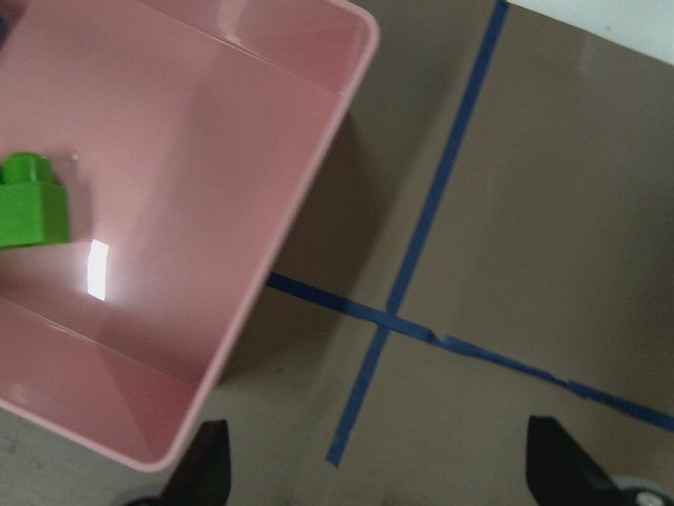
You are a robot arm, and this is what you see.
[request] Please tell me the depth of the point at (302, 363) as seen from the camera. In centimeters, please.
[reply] 33.3
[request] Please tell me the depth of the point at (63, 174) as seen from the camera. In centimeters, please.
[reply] 33.2
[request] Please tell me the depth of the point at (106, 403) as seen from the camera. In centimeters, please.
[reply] 26.6
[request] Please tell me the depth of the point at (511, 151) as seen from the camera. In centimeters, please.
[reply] 33.6
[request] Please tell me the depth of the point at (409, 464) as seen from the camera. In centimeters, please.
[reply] 33.2
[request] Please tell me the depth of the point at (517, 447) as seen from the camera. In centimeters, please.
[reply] 33.2
